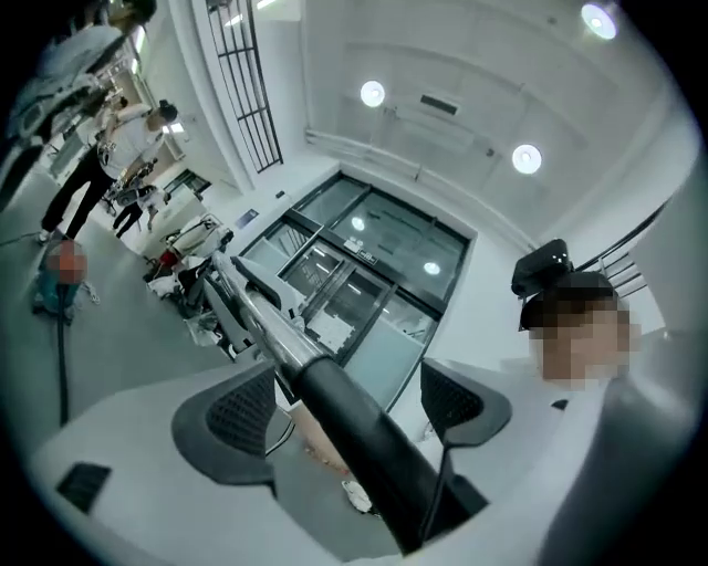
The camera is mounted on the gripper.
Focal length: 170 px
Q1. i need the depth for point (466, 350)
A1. 7.1 feet

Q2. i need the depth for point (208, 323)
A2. 7.2 feet

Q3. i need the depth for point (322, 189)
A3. 13.0 feet

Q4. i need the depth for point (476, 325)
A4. 7.6 feet

